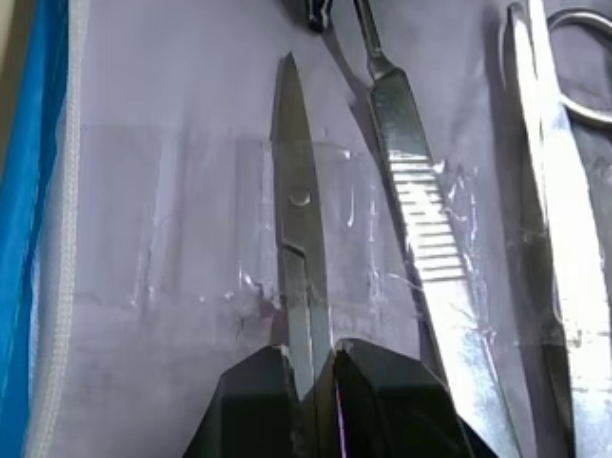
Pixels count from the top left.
The Euclidean distance from the flat handle at pixel <419, 246> to the thin pointed instrument at pixel <293, 227> measures 2.1 centimetres.
In this image, the depth of the thin pointed instrument at pixel <293, 227> is roughly 12.1 centimetres.
The range from the camera to the flat handle at pixel <419, 246> is 12.4 centimetres.
The range from the camera to the spot at pixel <563, 449> is 11.6 centimetres.
Measured in 3D, the distance from the spot at pixel <611, 230> to the spot at pixel <563, 449> is 4.0 centimetres.
The spot at pixel <360, 42> appears at a camera distance of 14.4 centimetres.
The estimated depth of the spot at pixel <276, 242> from the camera is 12.0 centimetres.
